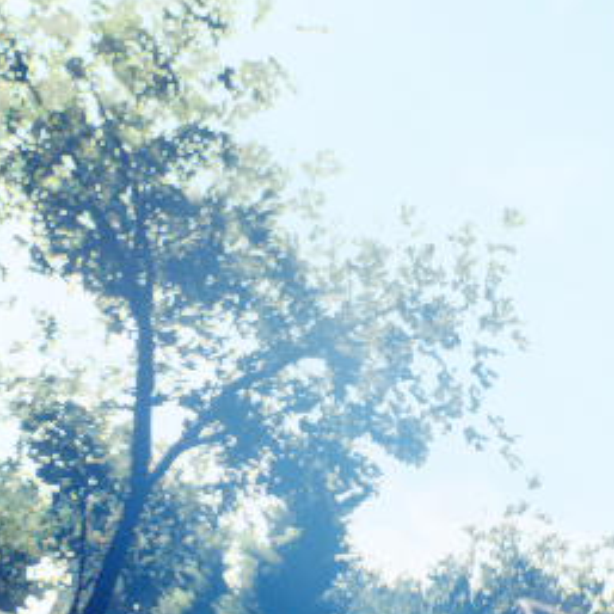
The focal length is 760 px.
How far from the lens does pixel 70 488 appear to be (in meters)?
48.6

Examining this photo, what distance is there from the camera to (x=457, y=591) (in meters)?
74.9

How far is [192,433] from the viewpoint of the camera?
20521 millimetres

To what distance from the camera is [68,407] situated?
148ft

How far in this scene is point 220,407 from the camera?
19.7 meters

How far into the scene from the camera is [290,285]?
22522mm

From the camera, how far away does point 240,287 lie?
22903mm

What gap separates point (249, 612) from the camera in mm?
29629

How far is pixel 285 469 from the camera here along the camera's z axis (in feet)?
62.9
